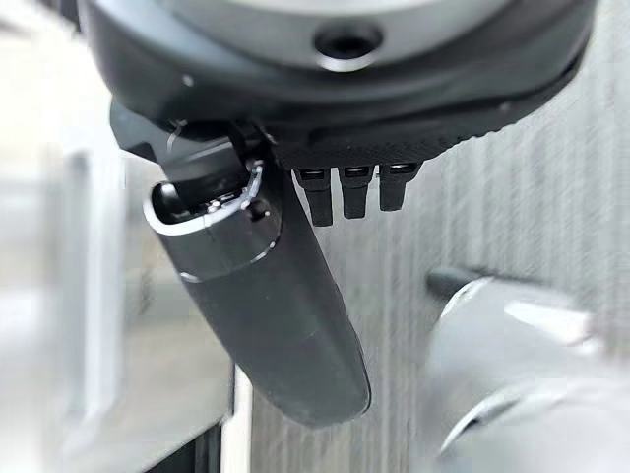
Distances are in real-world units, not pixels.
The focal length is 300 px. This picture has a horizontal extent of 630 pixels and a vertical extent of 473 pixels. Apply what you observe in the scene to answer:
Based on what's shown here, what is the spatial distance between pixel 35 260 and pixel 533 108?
0.859 ft

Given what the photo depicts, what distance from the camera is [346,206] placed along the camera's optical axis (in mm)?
151

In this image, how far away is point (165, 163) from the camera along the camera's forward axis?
0.064 meters

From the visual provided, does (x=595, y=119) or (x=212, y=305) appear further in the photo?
(x=595, y=119)

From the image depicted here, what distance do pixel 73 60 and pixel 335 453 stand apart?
80.1 cm

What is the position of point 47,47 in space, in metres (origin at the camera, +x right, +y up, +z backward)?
(-0.184, 0.139, -0.202)

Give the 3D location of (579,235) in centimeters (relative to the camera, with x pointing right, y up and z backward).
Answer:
(45.7, 2.1, -50.2)

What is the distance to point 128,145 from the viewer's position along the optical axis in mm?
68

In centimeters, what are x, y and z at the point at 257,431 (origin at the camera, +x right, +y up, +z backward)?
(-13.9, -46.6, -75.3)

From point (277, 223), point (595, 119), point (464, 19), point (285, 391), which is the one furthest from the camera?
point (595, 119)

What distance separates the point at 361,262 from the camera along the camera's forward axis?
649 millimetres

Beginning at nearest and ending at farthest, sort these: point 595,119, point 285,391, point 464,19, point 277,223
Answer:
point 464,19 < point 277,223 < point 285,391 < point 595,119

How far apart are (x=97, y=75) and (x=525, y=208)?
630mm

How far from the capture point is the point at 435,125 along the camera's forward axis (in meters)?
0.061

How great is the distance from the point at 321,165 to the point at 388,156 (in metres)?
0.017

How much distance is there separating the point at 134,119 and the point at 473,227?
60.7 centimetres

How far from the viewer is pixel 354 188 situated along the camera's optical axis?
0.126 metres

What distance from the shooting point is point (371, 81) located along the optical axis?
0.160ft

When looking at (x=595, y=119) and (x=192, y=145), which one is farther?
(x=595, y=119)

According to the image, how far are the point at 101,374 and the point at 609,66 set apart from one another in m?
0.818

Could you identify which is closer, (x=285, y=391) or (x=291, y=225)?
(x=291, y=225)

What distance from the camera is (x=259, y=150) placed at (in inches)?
2.63

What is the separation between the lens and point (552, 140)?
51.7 cm
